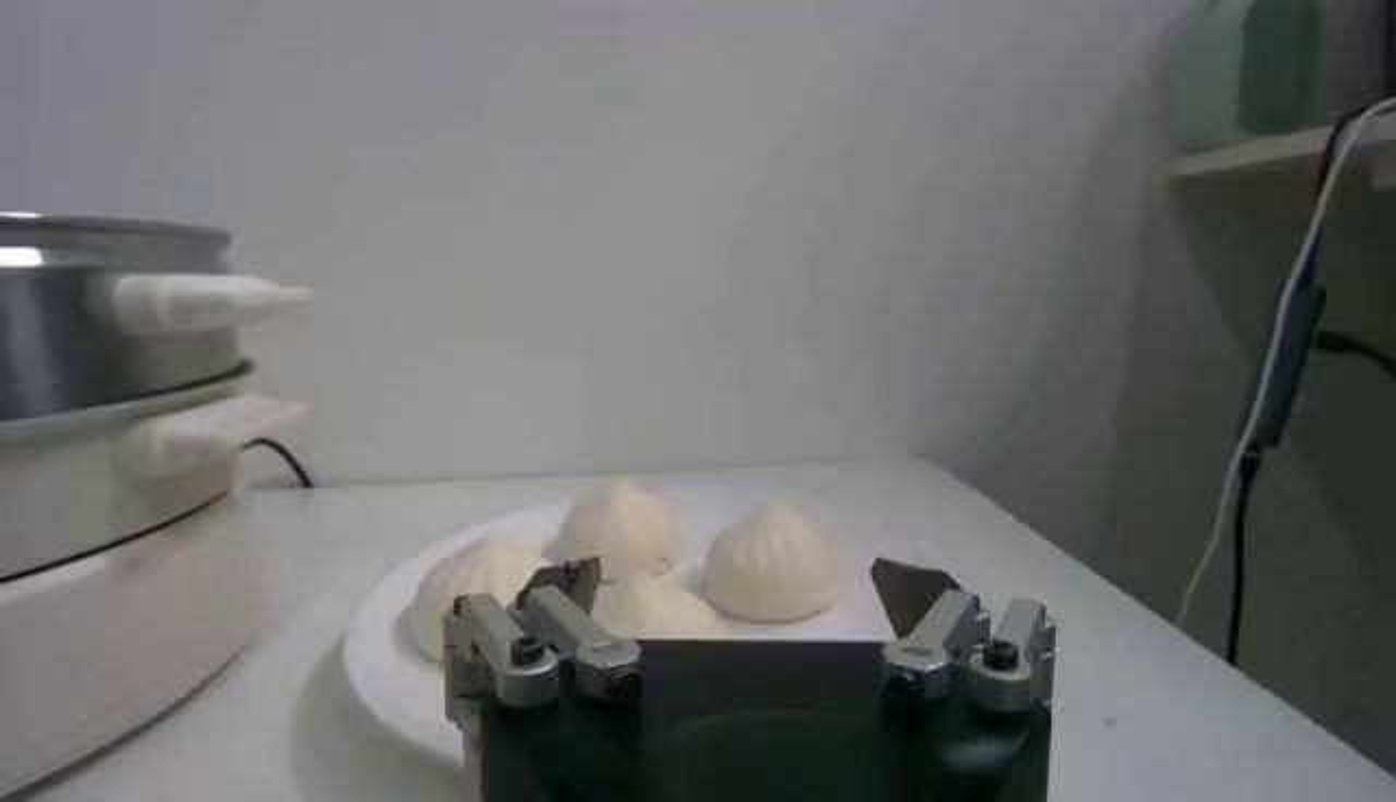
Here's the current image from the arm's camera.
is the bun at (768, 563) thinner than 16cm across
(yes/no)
Yes.
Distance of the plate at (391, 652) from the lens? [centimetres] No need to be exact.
34
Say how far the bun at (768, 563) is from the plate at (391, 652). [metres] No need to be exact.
0.19
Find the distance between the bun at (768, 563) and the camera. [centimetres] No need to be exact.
38
